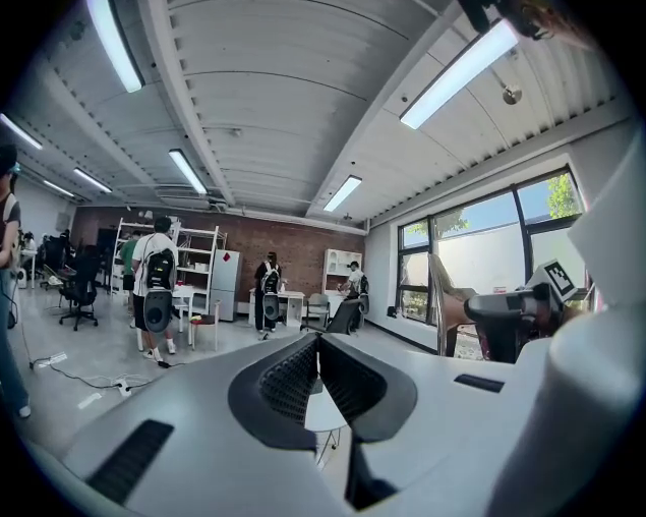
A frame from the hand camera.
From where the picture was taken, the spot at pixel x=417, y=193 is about 255.1 centimetres away.
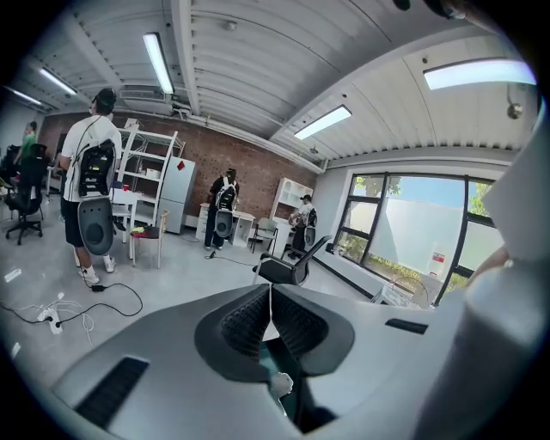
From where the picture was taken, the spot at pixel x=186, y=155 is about 244.6 centimetres away.
